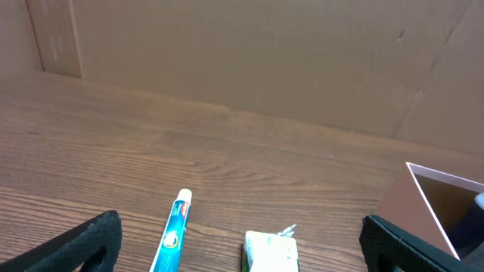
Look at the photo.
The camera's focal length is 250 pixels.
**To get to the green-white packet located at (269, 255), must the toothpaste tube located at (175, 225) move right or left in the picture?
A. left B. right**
B

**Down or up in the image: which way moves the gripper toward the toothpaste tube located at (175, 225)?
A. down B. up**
A

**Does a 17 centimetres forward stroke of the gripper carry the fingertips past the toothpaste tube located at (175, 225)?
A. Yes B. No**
A

